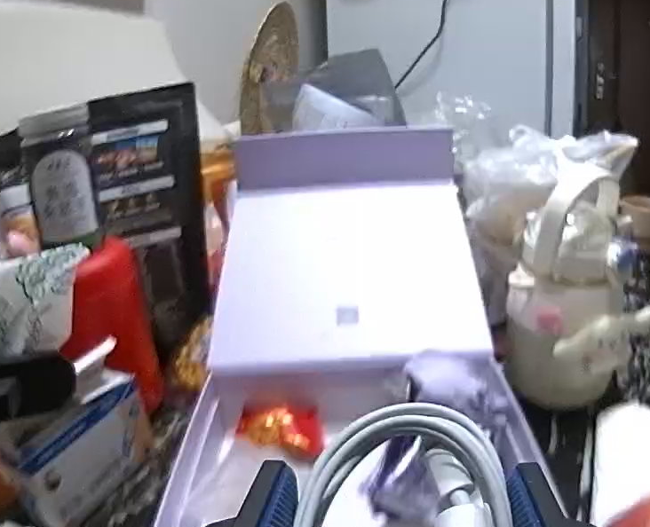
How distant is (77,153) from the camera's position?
0.381 m

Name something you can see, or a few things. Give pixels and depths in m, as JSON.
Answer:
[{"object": "teapot", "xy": [565, 328], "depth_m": 0.371}, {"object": "orange wrapper", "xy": [281, 426], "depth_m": 0.384}, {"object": "open lilac box", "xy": [201, 479], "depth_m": 0.337}, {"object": "purple wrapper", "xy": [454, 386], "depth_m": 0.328}]

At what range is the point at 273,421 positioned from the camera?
38.7 centimetres

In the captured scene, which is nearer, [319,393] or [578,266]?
[578,266]

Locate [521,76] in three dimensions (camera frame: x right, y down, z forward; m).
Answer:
(0.370, -0.375, 0.978)

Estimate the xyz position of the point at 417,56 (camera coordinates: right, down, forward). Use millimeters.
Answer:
(174, -421, 1038)

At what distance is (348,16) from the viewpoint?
3.487 ft

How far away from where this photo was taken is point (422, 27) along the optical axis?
3.322 ft

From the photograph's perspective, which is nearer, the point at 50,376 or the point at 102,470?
the point at 50,376

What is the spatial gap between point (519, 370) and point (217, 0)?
79.3cm

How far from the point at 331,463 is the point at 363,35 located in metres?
1.078

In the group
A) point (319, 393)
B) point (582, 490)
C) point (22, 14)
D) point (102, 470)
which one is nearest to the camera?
point (582, 490)

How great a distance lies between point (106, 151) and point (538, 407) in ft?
1.482

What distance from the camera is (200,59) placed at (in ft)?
2.811

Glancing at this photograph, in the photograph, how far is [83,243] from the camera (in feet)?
1.312

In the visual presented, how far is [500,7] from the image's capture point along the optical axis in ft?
3.095

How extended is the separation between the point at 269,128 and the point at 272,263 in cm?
35.4

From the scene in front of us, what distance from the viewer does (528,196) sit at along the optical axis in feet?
1.597
